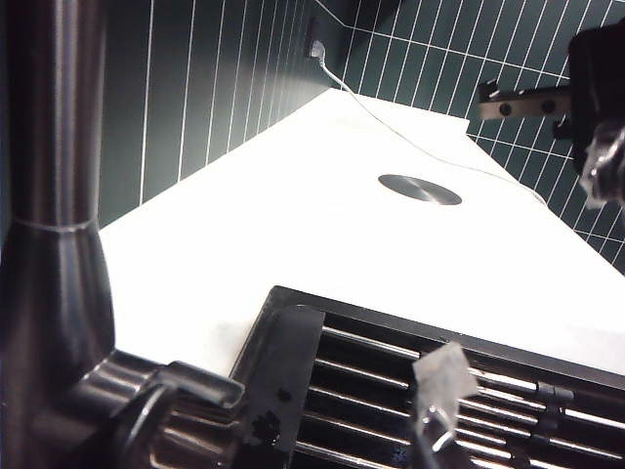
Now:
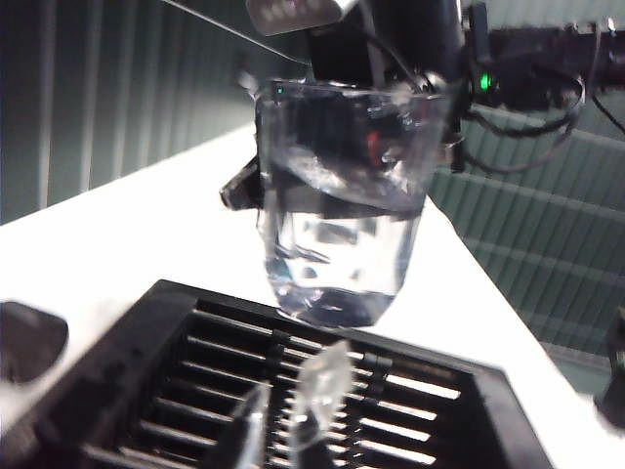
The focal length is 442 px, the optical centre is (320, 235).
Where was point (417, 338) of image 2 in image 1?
[583, 356]
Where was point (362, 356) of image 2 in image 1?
[533, 384]
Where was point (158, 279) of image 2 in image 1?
[273, 287]
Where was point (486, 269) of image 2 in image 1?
hidden
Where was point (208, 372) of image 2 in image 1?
[340, 401]
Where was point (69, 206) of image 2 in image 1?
[167, 203]
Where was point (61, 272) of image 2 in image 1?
[164, 282]
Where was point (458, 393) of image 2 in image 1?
out of view
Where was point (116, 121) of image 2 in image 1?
[208, 99]
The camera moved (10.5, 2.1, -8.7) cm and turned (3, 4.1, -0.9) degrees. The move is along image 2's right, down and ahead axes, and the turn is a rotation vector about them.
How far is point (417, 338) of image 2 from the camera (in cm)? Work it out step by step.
In image 1: (583, 356)
Lens distortion: small
With the camera's turn undone = (583, 356) rotated by (-3, -4.1, 0.9) degrees = (544, 380)
Parallax in x = 544 - 417 = 127 px
Pixels from centre = 544 - 320 = 224 px
Depth = (focal length * move right - pixels from centre * move ahead) / parallax = (442 * 10.5 - 224 * (-8.7)) / 127 = (4641 - (-1948.8)) / 127 = 6589.8 / 127 = 51.9 cm
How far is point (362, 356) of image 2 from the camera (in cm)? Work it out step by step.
In image 1: (533, 384)
Lens distortion: small
With the camera's turn undone = (533, 384) rotated by (-3, -4.1, 0.9) degrees = (496, 408)
Parallax in x = 496 - 362 = 134 px
Pixels from centre = 496 - 320 = 176 px
Depth = (focal length * move right - pixels from centre * move ahead) / parallax = (442 * 10.5 - 176 * (-8.7)) / 134 = (4641 - (-1531.2)) / 134 = 6172.2 / 134 = 46.1 cm
